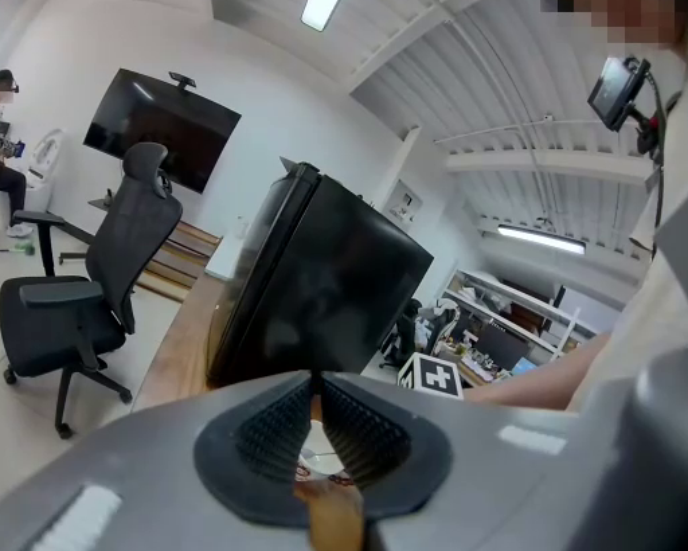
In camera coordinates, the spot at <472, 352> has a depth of 2.27 meters.
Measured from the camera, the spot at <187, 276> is 1.56 meters away.
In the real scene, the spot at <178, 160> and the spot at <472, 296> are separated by 4.09 meters, point to point.
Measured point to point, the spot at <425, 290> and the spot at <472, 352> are 1.17 meters apart.
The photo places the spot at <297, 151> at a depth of 1.77 meters.
